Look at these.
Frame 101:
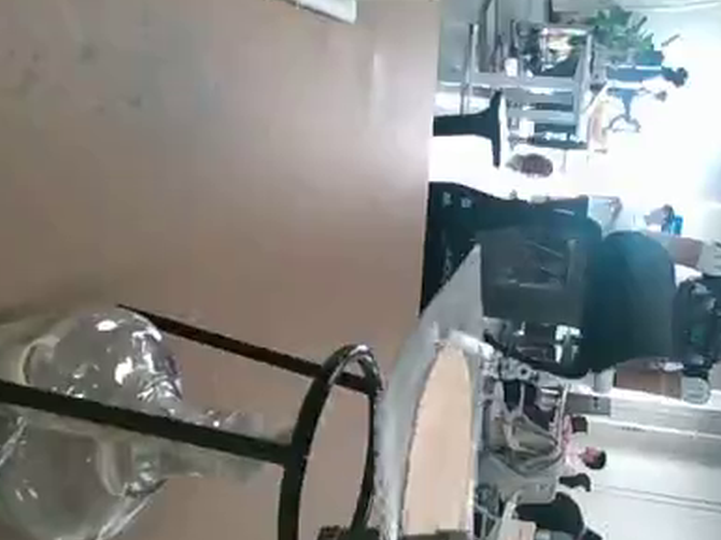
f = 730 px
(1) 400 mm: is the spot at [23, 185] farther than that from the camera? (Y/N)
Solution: N.
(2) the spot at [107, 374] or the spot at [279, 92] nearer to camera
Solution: The spot at [107, 374].
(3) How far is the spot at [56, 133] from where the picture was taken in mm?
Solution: 277 mm.
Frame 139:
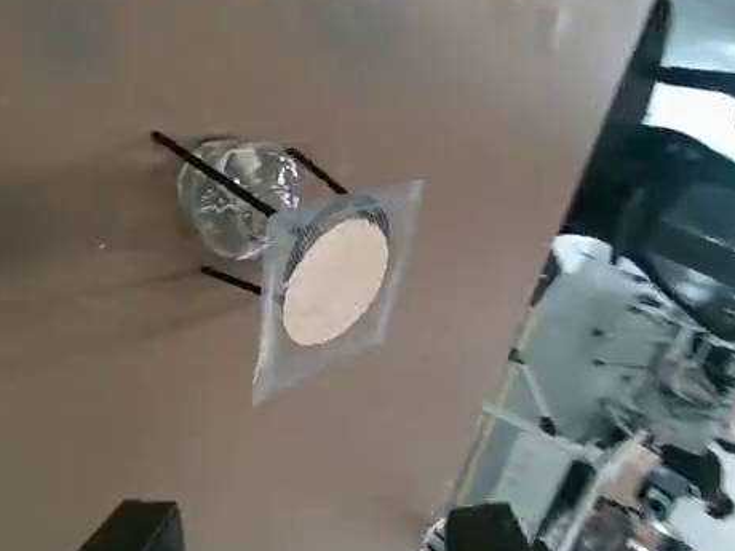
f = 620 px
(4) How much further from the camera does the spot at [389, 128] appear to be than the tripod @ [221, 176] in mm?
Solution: 175 mm.
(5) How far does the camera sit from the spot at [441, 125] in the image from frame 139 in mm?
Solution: 593 mm.
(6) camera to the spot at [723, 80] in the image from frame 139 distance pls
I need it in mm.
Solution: 1624 mm.
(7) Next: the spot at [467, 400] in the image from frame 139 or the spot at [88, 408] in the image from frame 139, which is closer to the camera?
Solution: The spot at [88, 408] in the image from frame 139.
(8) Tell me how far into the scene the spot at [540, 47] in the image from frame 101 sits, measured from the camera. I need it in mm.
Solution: 5996 mm.
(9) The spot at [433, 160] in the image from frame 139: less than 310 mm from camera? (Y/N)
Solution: N.
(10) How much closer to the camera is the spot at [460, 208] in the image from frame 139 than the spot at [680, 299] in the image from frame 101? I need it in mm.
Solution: 1374 mm.
